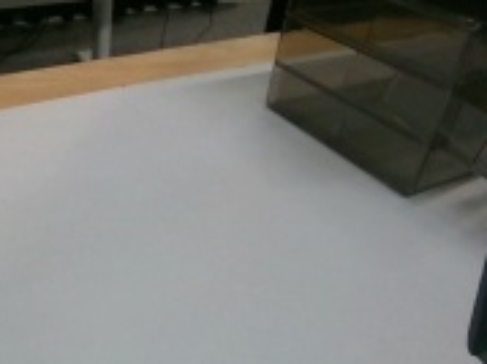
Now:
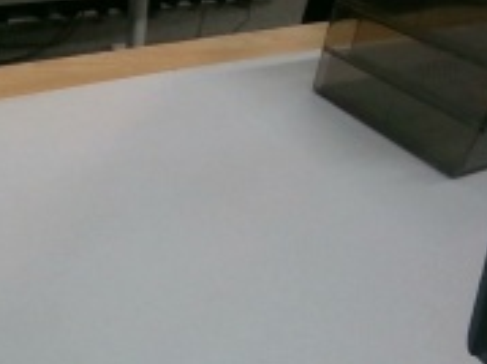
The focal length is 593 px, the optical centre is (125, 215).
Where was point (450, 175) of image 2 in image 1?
[404, 193]
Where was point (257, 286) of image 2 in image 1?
[202, 322]
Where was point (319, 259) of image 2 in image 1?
[268, 289]
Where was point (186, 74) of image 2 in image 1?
[136, 90]
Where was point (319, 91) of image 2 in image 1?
[272, 106]
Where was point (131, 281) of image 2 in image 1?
[69, 321]
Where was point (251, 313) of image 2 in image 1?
[195, 353]
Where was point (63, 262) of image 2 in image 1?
out of view
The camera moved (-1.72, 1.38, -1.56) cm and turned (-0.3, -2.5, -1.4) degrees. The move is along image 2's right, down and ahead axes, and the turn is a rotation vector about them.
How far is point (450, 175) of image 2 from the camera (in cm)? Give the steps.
Match in image 1: (404, 193)
Lens distortion: small
With the camera's turn undone = (404, 193) rotated by (0.3, 2.5, 1.4) degrees = (437, 197)
Disparity in y = 197 - 175 = 22 px
Pixels from centre = 197 - 215 = -18 px
Depth = (focal length × move down - pixels from centre × move ahead) / disparity = (593 × 1.38 - (-18) × (-1.56)) / 22 = (818.34 - 28.08) / 22 = 790.26 / 22 = 35.9 cm
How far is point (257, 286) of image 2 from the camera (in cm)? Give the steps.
Match in image 1: (202, 322)
Lens distortion: small
With the camera's turn undone = (202, 322) rotated by (0.3, 2.5, 1.4) degrees = (226, 322)
Disparity in y = 322 - 286 = 36 px
Pixels from centre = 322 - 215 = 107 px
Depth = (focal length × move down - pixels from centre × move ahead) / disparity = (593 × 1.38 - 107 × (-1.56)) / 36 = (818.34 - (-166.92)) / 36 = 985.26 / 36 = 27.4 cm
